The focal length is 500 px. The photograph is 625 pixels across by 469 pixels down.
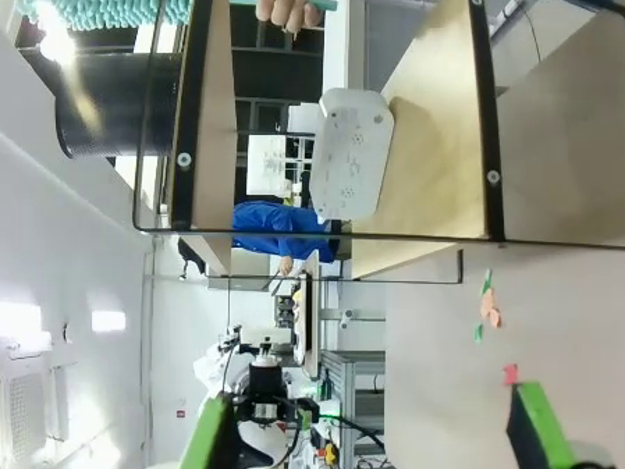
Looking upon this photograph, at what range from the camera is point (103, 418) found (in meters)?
4.15

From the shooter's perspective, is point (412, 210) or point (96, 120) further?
point (412, 210)

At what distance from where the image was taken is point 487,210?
285 mm

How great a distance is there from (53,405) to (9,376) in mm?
698

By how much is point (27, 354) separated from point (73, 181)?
1.40 m

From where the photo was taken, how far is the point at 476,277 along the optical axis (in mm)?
640

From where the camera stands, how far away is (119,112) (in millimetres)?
328

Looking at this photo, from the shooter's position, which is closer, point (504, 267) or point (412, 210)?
point (412, 210)

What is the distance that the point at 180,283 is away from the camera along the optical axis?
6.10 metres

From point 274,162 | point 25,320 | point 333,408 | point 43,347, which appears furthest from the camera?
point 274,162

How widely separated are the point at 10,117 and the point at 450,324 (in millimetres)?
2734

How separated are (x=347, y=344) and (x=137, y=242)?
3291 mm

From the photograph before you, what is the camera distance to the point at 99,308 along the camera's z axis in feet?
13.93

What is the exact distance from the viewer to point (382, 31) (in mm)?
2394

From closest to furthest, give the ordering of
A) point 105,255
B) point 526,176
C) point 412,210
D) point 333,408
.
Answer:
1. point 412,210
2. point 526,176
3. point 333,408
4. point 105,255

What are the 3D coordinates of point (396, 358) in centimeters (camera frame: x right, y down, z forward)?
(17.0, 25.3, 99.5)

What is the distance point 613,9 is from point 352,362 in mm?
2214

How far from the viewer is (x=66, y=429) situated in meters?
3.23

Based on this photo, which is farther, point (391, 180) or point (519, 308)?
point (519, 308)

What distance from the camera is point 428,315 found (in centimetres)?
82.4

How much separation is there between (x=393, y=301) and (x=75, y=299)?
3.35 meters

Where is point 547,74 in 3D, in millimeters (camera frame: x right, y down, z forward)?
(246, -173, 473)

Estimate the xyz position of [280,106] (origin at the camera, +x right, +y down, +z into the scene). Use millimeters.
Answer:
(-433, -1689, 6476)
